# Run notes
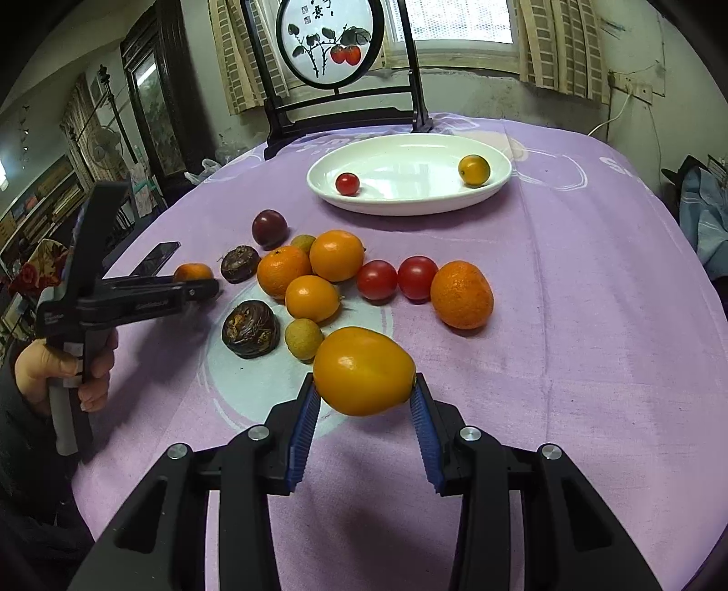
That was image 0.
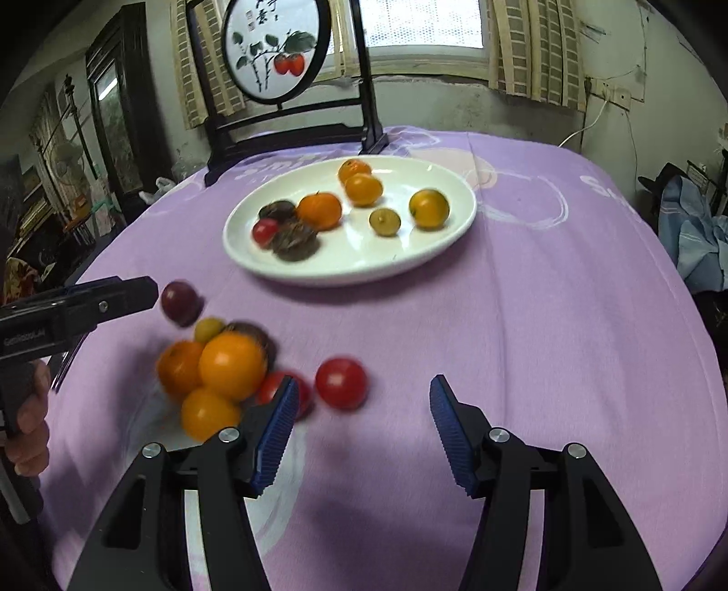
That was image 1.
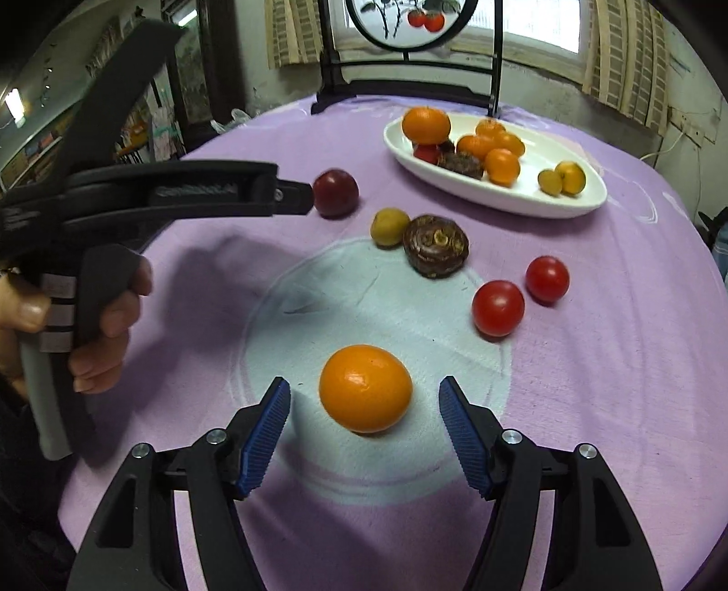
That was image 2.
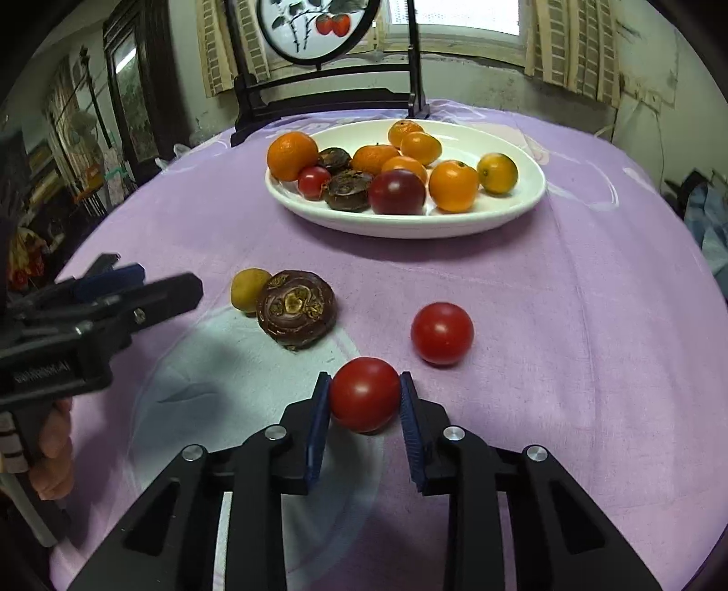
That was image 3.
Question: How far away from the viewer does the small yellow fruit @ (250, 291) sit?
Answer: 5.9 in

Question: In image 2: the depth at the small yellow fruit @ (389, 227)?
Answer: 7.0 in

